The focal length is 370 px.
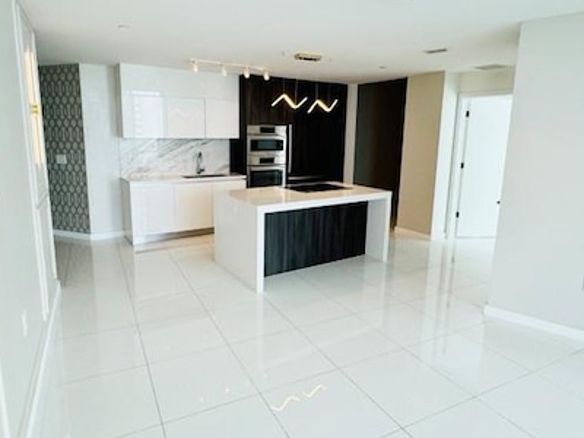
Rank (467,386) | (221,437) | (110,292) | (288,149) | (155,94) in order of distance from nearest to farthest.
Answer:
(221,437) → (467,386) → (110,292) → (155,94) → (288,149)

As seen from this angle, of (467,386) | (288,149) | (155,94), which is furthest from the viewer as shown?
(288,149)

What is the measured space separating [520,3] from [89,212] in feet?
17.5

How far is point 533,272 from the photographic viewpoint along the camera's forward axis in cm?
322

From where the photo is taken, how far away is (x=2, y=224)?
172 centimetres

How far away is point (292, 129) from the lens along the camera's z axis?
636 centimetres

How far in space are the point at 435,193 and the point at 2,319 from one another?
17.3ft

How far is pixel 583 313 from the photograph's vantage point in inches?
121

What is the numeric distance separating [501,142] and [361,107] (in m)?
2.39

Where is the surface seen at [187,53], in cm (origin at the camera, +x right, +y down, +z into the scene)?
(-119, -188, 406)

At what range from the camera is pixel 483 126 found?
5.47 m

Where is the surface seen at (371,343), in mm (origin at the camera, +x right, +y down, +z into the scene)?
(586, 930, 2907)

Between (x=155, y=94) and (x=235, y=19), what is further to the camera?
(x=155, y=94)

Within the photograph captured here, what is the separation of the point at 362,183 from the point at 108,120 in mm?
4469

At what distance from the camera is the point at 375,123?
672 cm

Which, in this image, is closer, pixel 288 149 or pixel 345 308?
pixel 345 308

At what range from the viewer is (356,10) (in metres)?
2.66

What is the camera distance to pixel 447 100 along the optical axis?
529cm

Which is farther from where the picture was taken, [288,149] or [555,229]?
[288,149]

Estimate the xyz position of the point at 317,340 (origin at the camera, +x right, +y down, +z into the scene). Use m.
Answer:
(0.18, 0.92, 2.91)

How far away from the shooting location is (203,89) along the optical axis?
5405 mm

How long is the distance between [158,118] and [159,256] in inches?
76.6

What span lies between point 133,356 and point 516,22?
382cm
